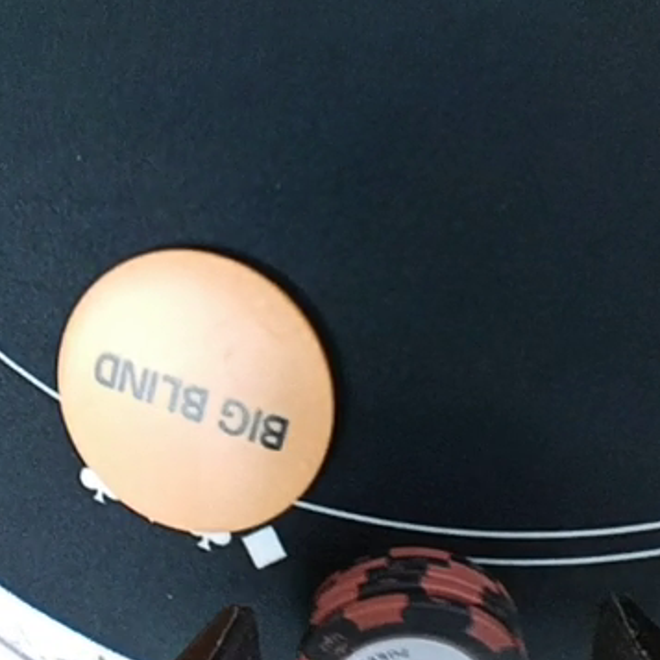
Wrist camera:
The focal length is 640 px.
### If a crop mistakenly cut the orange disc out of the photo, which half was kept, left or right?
right

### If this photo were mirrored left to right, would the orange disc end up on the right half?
yes

